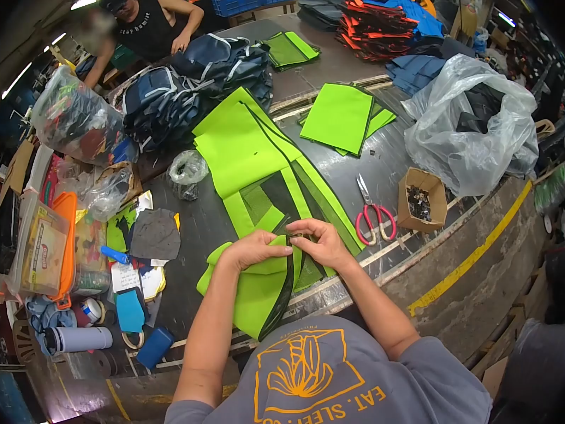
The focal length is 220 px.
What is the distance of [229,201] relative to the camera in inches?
21.27

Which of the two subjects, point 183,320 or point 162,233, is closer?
point 183,320

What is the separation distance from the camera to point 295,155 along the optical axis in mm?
556

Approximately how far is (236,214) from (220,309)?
0.241 meters

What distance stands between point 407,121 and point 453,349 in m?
1.414

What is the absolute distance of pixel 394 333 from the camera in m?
0.344

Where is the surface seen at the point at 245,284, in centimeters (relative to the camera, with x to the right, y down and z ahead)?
(-8.8, 17.4, 49.8)

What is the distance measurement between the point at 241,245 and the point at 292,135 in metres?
0.393

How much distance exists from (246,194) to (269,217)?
0.082 m

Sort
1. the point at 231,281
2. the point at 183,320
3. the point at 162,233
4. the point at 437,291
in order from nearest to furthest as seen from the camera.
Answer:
the point at 231,281 → the point at 183,320 → the point at 162,233 → the point at 437,291

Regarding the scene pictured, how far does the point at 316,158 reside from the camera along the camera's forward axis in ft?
1.989

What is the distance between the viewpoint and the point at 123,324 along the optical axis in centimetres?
45.6

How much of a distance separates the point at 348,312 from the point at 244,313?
0.264m

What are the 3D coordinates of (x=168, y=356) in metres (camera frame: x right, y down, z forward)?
(-0.316, 0.400, 0.437)

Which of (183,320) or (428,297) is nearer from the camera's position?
(183,320)

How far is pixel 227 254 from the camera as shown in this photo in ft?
1.345

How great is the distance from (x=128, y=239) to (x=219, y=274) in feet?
1.183

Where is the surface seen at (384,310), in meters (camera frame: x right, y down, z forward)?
(0.208, 0.197, 0.368)

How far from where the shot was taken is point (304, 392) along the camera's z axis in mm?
223

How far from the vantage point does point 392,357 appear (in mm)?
333

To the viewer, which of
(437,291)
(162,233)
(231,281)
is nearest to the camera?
(231,281)

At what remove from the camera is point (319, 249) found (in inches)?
17.04

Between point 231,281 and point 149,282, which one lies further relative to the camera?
point 149,282
